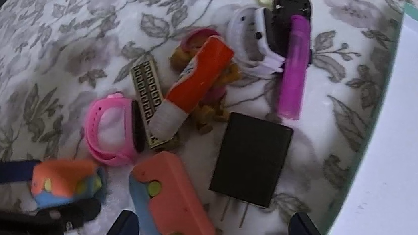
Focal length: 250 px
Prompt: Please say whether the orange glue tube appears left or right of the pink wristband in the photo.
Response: right

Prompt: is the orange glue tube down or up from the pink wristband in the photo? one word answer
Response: up

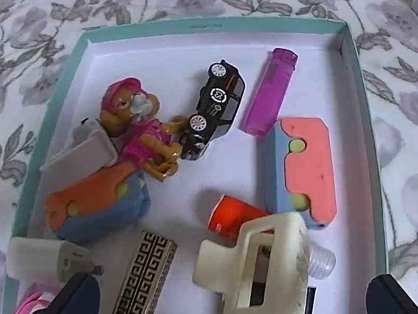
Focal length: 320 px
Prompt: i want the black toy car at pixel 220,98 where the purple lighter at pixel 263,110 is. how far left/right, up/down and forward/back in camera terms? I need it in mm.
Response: 30mm right, 4mm down, 16mm forward

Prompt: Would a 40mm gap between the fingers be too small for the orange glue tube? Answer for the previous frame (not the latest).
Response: no

